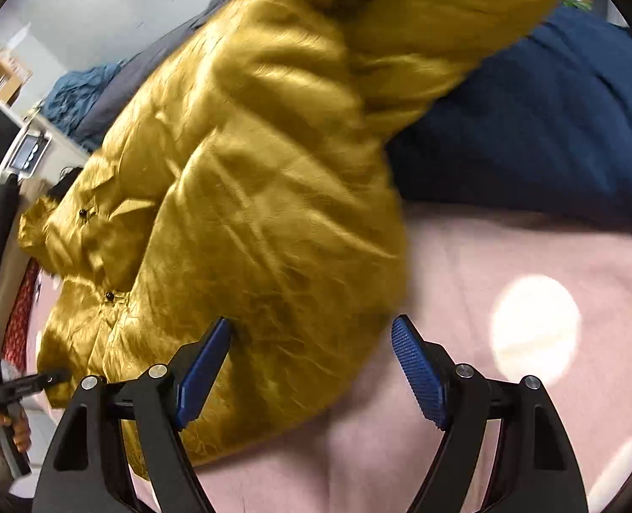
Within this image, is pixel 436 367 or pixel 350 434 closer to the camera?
pixel 436 367

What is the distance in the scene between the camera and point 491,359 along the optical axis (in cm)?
12.2

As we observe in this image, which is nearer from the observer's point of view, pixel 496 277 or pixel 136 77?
pixel 496 277

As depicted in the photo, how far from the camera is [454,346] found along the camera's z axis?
0.134m

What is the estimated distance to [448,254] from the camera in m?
0.154

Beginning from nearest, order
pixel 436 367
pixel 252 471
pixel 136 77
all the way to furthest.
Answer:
pixel 436 367
pixel 252 471
pixel 136 77

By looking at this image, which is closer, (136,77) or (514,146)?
(514,146)

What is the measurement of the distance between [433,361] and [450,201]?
11.8cm

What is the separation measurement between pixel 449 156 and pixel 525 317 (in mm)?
111

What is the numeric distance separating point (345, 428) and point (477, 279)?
124 mm

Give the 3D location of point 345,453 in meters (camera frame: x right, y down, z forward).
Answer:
(0.020, 0.125, 0.130)

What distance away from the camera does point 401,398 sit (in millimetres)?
133

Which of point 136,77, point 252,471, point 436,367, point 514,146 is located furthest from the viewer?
point 136,77

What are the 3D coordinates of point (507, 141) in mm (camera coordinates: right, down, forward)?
(111, -65, 110)

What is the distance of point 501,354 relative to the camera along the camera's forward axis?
0.121 metres

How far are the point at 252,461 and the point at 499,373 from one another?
182 mm

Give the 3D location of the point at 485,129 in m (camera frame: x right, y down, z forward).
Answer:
(0.098, -0.072, 0.113)

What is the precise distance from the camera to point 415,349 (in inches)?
3.53

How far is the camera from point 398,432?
0.125 meters

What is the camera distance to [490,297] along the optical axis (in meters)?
0.135

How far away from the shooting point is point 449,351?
0.134 meters

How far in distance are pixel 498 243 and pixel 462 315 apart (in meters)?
0.055

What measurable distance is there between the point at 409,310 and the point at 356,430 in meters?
0.083
